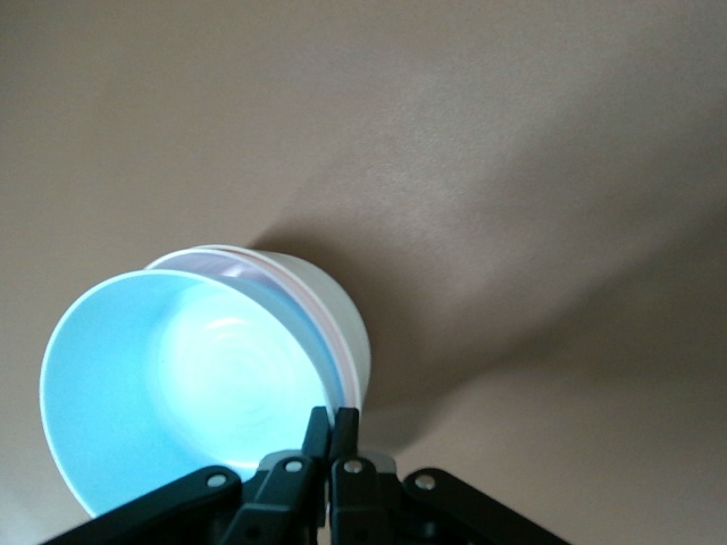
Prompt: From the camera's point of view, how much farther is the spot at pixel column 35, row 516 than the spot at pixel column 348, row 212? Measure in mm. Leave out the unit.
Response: 130

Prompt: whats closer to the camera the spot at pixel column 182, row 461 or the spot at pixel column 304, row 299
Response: spot at pixel column 304, row 299

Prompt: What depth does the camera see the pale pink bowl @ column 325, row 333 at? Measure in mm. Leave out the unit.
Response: 171

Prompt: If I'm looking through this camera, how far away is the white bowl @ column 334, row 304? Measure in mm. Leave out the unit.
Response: 195

